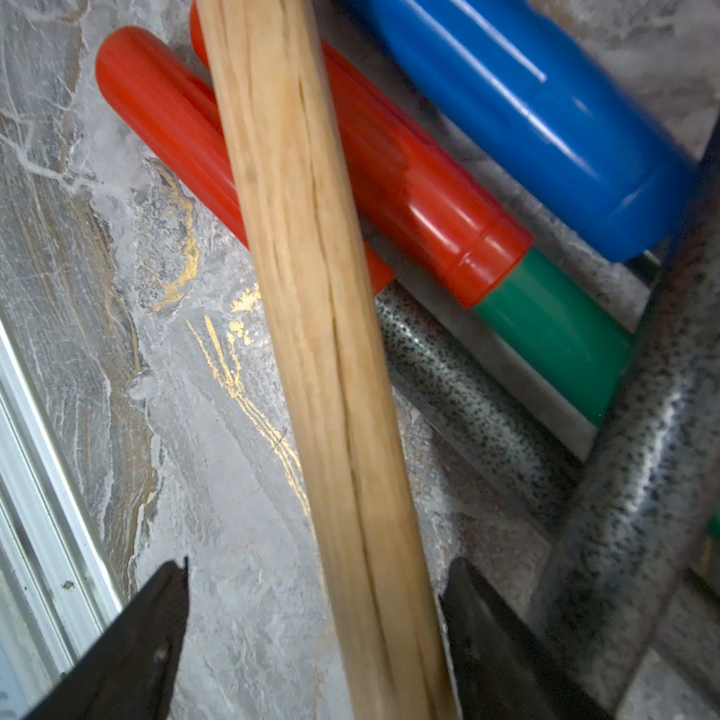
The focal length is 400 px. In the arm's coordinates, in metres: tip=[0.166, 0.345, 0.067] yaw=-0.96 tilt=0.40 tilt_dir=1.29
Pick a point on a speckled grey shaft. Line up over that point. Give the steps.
Speckled grey shaft: pixel (587, 606)
Going straight down, the gripper lands at: (320, 584)
Gap right in the image ≈ 0.057 m
Gap up in the image ≈ 0.004 m
Image right, in the arm's axes = (cos(yaw), sin(yaw)) = (cos(-0.96), sin(-0.96)) = (0.574, -0.819)
Image up, in the arm's axes = (-sin(yaw), cos(yaw)) = (0.819, 0.574)
Move = gap right × image right + gap up × image up = 0.057 × (0.574, -0.819) + 0.004 × (0.819, 0.574) = (0.036, -0.044) m
New position = tip + move = (0.166, 0.345) + (0.036, -0.044) = (0.202, 0.301) m
Length of the move = √(0.036² + (-0.044)²) = 0.057 m
Lined up to begin with (within 0.02 m)? 0.057 ≥ 0.02, so no
